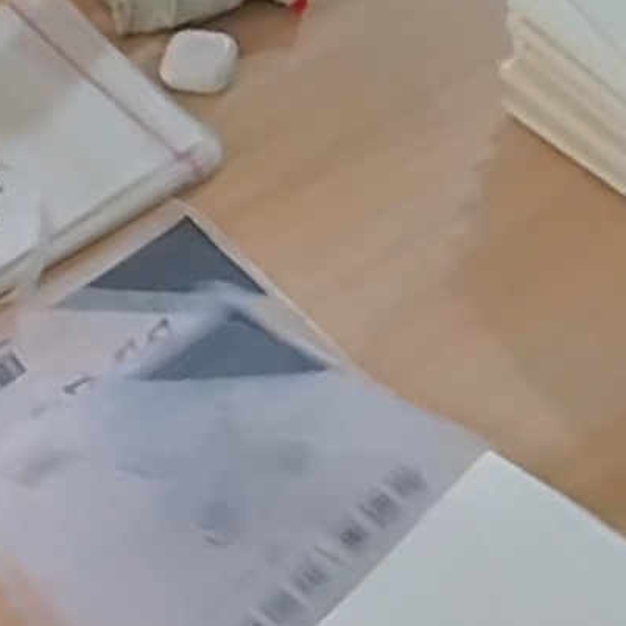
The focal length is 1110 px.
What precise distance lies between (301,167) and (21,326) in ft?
0.662

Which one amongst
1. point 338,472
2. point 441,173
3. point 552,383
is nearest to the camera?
point 338,472

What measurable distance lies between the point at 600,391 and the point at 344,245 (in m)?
0.173

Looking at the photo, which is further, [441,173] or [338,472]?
[441,173]

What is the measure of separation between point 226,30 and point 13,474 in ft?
1.146

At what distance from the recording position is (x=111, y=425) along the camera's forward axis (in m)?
0.592

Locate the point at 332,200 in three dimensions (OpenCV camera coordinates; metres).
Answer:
(0.012, -0.072, 0.701)

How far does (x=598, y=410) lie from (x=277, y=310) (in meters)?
0.185

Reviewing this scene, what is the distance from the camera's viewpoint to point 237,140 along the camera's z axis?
2.349 feet

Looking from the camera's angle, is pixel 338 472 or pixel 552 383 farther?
pixel 552 383

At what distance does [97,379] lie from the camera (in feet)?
2.068

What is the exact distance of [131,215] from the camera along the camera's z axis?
2.217 feet

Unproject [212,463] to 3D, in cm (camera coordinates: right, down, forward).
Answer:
(-5.0, 7.3, 55.8)

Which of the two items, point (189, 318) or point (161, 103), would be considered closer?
point (189, 318)

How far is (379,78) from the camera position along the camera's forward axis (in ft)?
2.489

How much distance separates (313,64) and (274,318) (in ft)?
0.692

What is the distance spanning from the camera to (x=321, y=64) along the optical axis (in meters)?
0.762

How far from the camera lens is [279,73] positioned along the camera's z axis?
753 mm

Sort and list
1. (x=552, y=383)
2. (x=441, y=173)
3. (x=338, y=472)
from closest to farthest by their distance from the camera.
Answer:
(x=338, y=472), (x=552, y=383), (x=441, y=173)

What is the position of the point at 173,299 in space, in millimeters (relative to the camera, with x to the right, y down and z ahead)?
(-82, -8, 658)

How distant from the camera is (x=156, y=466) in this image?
558 millimetres

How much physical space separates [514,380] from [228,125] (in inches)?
9.86

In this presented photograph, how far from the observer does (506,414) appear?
0.614 m
